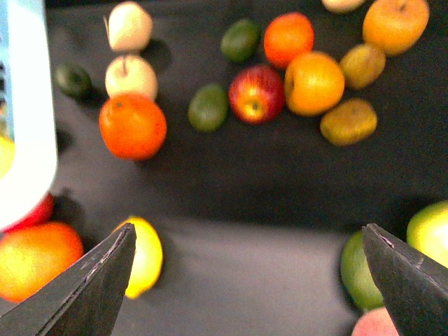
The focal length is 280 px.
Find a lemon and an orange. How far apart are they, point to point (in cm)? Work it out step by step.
Lemon: pixel (148, 258), depth ≈ 31.7 cm
Orange: pixel (290, 33), depth ≈ 43.4 cm
Difference in the image plane ≈ 36.8 cm
Depth difference = 43.4 - 31.7 = 11.7 cm
Straight-line distance = √(difference in the image plane² + depth difference²) = √(36.8² + 11.7²) = 38.6 cm
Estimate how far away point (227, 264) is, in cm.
34.0
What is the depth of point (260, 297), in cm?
31.8
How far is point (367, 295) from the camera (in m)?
0.268
